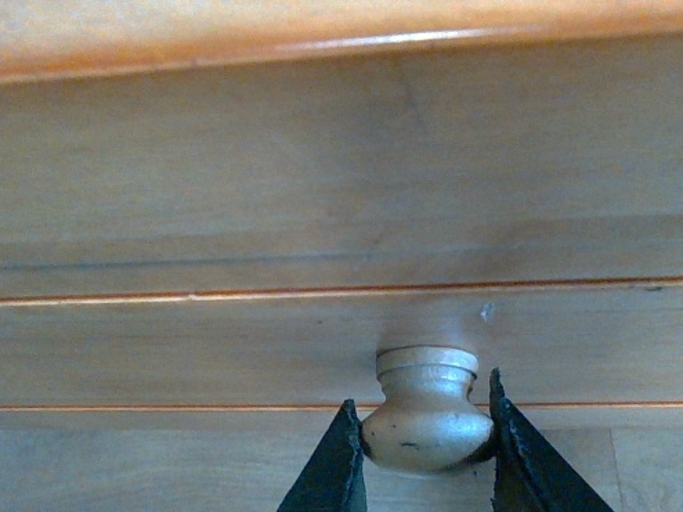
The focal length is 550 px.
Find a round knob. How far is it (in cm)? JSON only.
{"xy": [427, 431], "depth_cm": 8.5}
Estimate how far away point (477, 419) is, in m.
0.087
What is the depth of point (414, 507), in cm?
40.3
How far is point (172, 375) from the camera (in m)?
0.103
